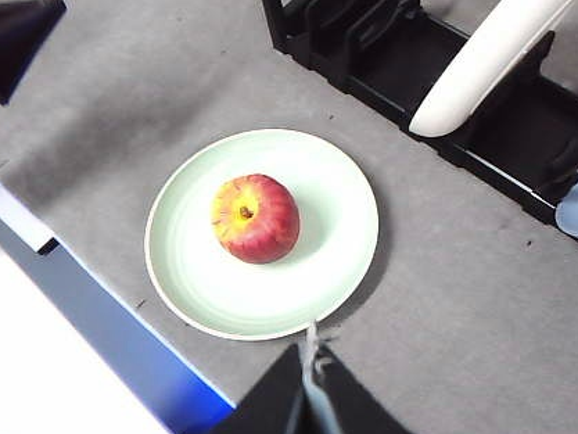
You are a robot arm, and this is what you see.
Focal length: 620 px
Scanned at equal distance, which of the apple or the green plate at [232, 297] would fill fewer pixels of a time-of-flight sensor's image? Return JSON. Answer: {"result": "the apple"}
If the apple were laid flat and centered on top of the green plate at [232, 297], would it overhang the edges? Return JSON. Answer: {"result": "no"}
